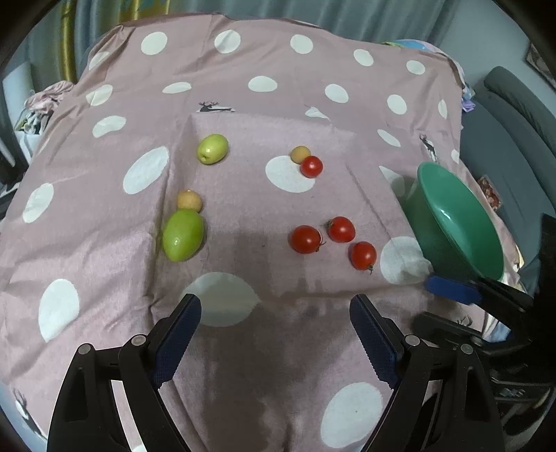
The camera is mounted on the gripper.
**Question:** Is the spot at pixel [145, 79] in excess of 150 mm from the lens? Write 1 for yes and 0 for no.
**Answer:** 1

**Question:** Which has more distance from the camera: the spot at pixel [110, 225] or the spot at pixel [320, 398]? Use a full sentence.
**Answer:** Between the spot at pixel [320, 398] and the spot at pixel [110, 225], the more distant from the lens is the spot at pixel [110, 225].

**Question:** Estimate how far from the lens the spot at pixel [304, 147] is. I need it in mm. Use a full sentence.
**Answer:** The estimated depth of the spot at pixel [304, 147] from the camera is 279 mm.

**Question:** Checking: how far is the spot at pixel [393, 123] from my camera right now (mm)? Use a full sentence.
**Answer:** In camera coordinates, the spot at pixel [393, 123] has a depth of 481 mm.

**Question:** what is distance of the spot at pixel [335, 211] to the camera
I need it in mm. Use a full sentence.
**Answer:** Relative to the camera, the spot at pixel [335, 211] sits at a depth of 254 mm.

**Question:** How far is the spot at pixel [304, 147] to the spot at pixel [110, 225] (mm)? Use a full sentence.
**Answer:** The spot at pixel [110, 225] lies at a distance from the spot at pixel [304, 147] of about 261 mm.

